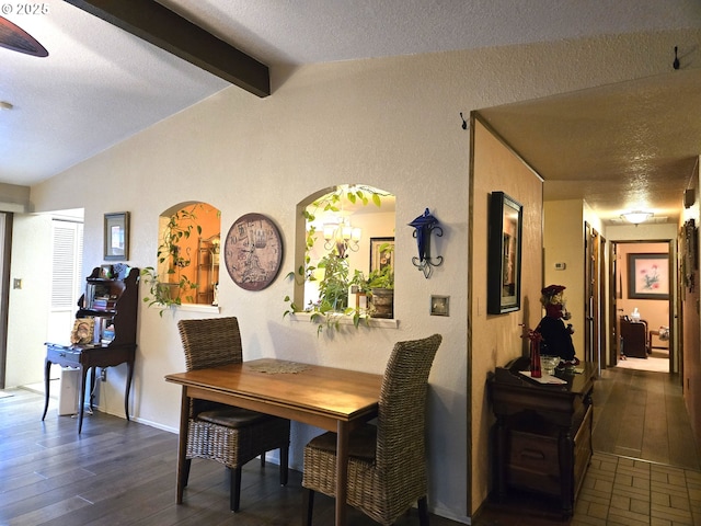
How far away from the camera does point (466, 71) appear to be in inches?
108

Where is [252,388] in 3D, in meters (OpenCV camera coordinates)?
(-0.53, 0.67, 2.54)

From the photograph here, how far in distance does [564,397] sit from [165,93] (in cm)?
360

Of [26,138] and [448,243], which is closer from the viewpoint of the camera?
[448,243]

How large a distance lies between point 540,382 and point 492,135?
156 cm

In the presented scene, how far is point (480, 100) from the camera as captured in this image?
8.85ft

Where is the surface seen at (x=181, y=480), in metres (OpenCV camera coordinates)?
(-1.00, 1.29, 2.79)

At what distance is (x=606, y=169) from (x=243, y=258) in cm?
303

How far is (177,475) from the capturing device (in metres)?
2.80

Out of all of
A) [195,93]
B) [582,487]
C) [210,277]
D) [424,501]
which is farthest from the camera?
[210,277]

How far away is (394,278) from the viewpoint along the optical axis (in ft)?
9.72

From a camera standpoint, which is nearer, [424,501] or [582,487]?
[424,501]

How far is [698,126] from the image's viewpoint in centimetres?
283

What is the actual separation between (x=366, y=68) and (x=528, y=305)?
7.51 feet

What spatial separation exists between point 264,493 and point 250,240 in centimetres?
176

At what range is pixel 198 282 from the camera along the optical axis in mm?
5125

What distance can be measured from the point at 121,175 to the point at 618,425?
5280mm

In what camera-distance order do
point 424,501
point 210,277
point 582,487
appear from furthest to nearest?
point 210,277, point 582,487, point 424,501

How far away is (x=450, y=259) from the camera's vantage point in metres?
2.74

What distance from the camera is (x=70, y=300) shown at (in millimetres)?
6234

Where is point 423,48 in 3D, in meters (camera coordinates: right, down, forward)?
(0.43, -1.28, 2.82)

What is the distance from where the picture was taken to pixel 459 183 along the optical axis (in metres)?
2.72

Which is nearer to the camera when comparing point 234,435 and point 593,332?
point 234,435
